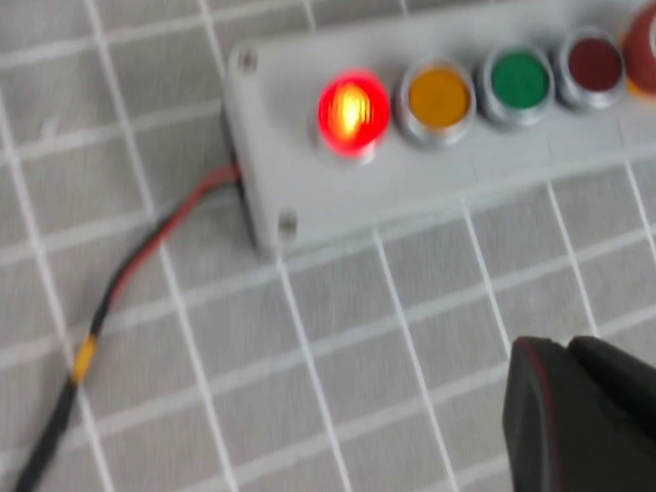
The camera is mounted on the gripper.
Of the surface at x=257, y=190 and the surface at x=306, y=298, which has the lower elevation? the surface at x=306, y=298
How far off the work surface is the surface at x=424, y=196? about 6.6 cm
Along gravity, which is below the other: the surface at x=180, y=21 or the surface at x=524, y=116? the surface at x=180, y=21
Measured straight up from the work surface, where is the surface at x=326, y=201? about 6.6 cm
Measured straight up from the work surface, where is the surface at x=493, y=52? about 7.8 cm
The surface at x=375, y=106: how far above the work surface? about 8.5 cm
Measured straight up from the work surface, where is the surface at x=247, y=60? about 6.7 cm
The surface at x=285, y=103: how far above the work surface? about 6.7 cm
